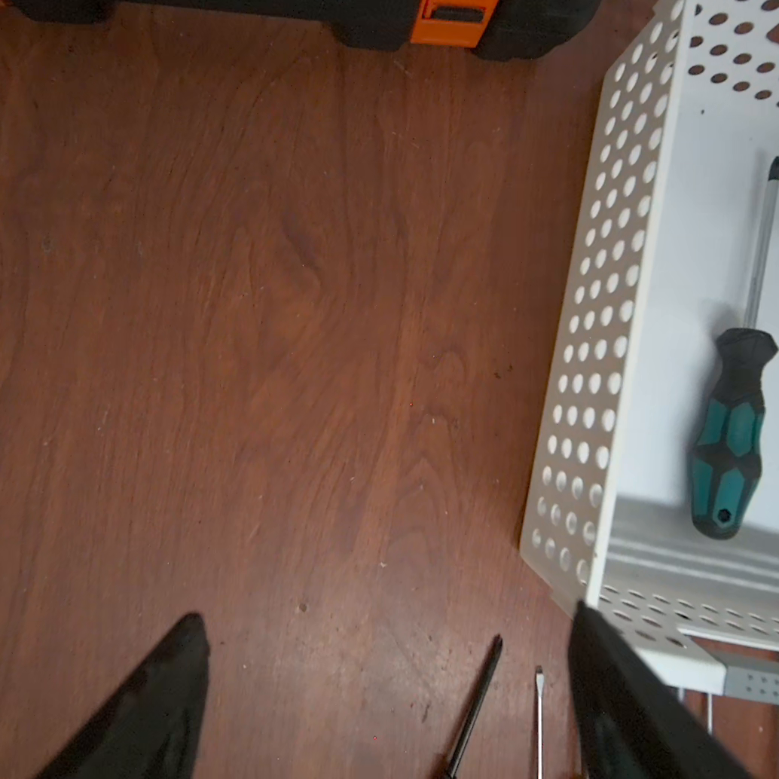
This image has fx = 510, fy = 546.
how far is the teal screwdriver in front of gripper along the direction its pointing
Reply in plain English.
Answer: 156 millimetres along the approach axis.
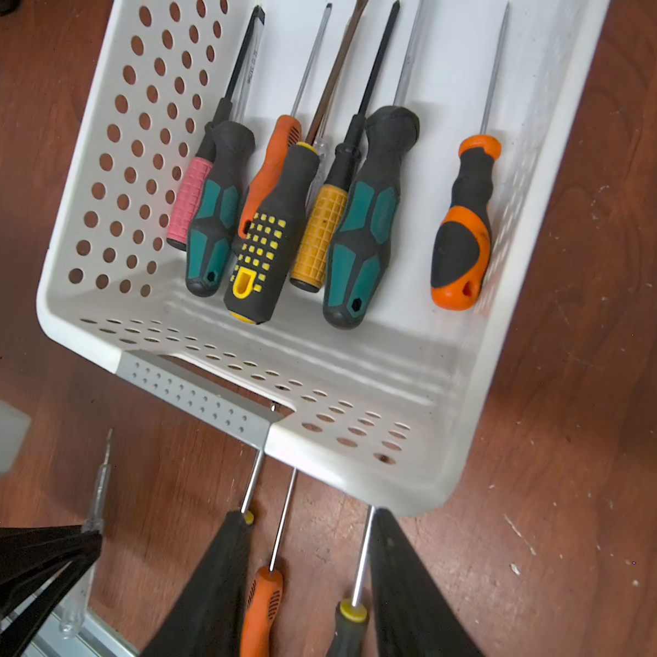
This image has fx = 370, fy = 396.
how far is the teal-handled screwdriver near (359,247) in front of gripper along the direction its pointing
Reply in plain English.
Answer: 116 millimetres along the approach axis.
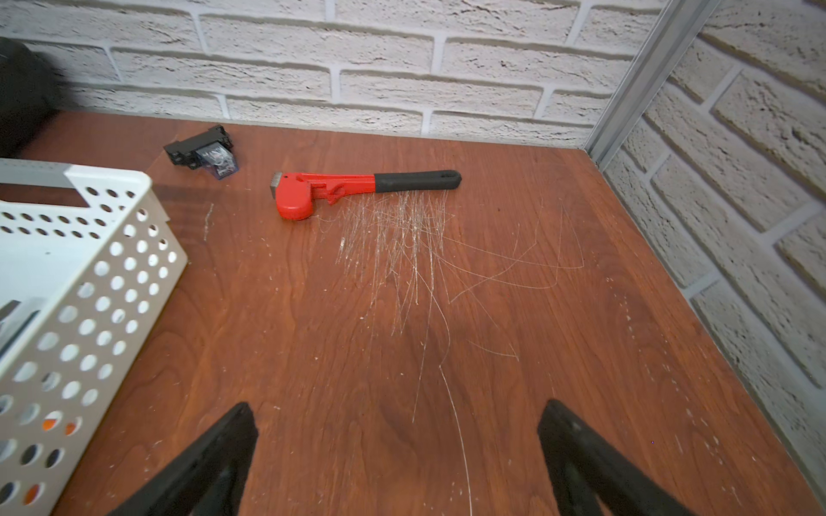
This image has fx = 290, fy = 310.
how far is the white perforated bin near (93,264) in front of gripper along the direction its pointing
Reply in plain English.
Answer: 92 millimetres along the approach axis.
